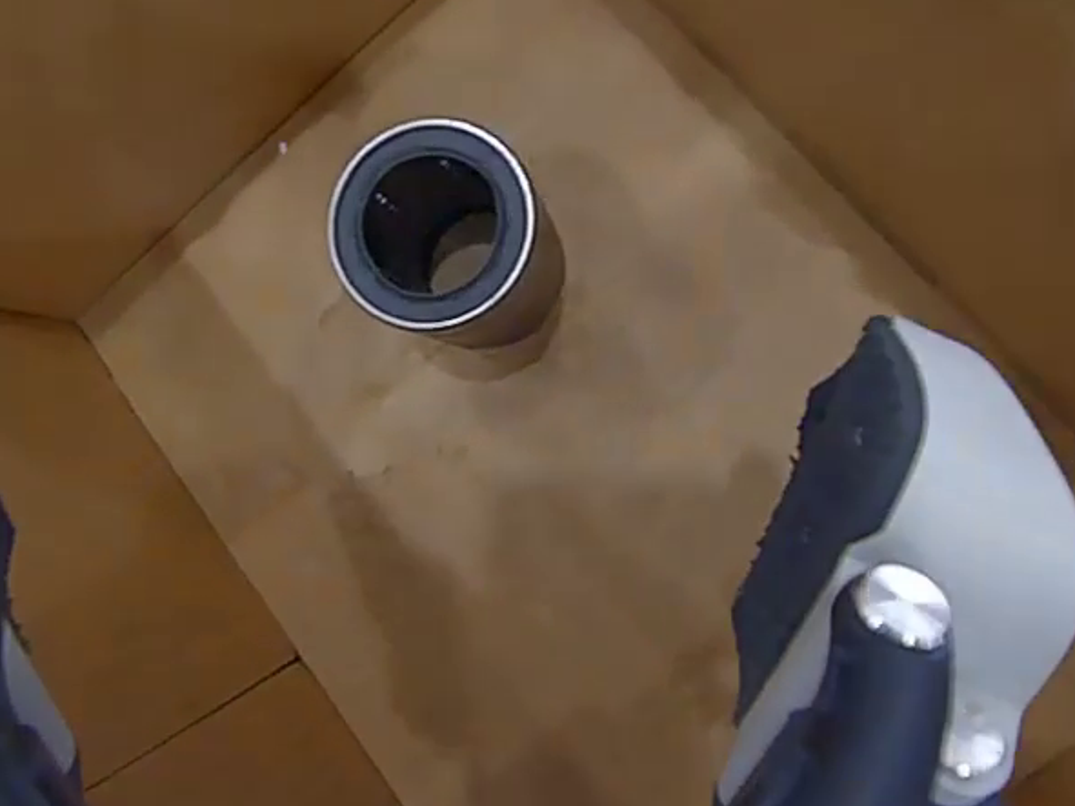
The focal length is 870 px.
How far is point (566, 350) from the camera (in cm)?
26.4
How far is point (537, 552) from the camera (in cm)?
26.1
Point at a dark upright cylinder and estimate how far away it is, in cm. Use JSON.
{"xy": [442, 244], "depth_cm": 25.3}
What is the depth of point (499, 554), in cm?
26.3
